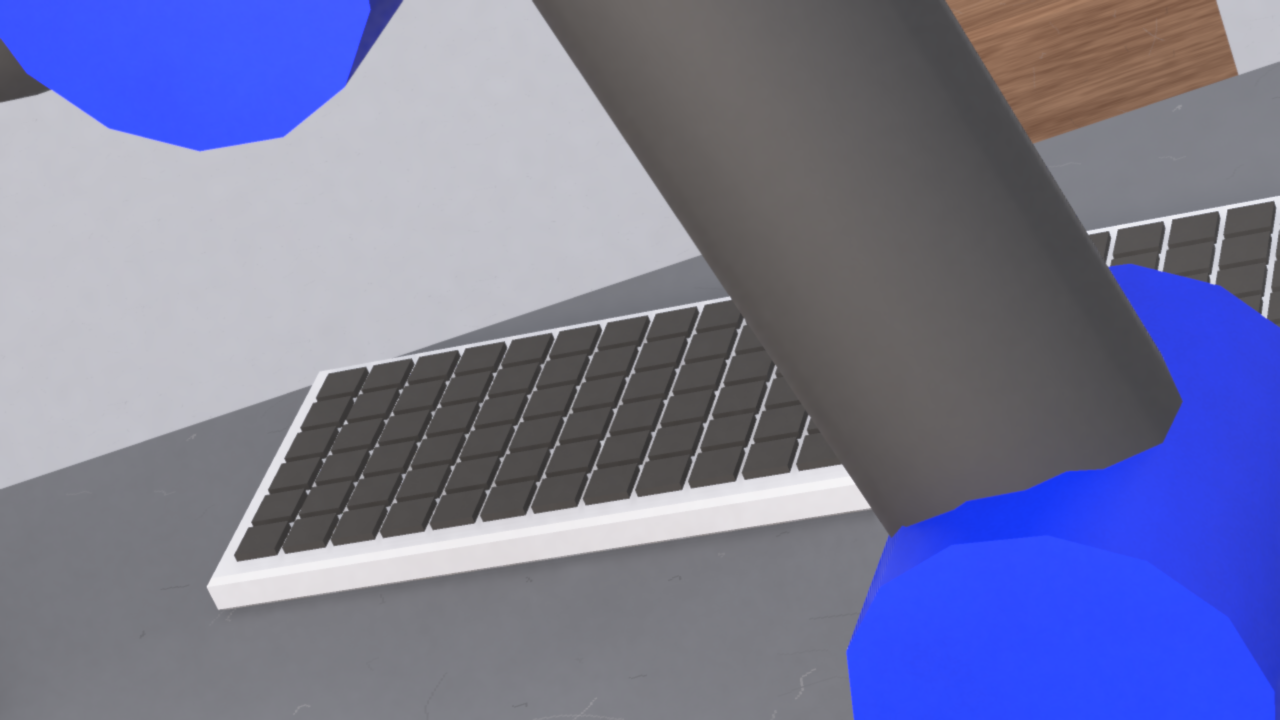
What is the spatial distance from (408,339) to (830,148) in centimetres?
238.0

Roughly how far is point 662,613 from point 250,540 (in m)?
0.17

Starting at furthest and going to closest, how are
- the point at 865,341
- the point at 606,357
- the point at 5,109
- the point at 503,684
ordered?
the point at 5,109, the point at 606,357, the point at 503,684, the point at 865,341

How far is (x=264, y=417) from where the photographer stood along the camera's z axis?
1294mm

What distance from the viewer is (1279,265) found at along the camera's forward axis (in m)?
1.10

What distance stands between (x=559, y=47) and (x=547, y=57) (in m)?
0.02

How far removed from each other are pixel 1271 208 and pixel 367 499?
32.3cm

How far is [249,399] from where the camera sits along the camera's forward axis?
9.846 ft

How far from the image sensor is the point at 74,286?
3328 mm

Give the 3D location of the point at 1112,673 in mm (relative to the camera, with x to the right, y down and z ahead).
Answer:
(91, 60, 653)

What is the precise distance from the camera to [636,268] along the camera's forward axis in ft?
9.69

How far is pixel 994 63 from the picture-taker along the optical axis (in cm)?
189.5

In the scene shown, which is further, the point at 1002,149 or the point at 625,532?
the point at 625,532

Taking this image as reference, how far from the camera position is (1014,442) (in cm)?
64.9

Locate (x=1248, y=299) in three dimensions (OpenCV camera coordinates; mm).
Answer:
(195, -19, 1090)

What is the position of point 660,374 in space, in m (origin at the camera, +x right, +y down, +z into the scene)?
(0.007, 0.005, 1.181)

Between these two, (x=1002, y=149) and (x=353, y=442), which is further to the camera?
(x=353, y=442)

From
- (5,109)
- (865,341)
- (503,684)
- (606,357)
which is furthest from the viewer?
(5,109)

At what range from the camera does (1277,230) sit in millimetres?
1125

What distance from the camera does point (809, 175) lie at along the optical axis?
625 millimetres

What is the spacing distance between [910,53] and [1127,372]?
8.1cm

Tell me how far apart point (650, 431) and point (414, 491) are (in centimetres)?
8.6
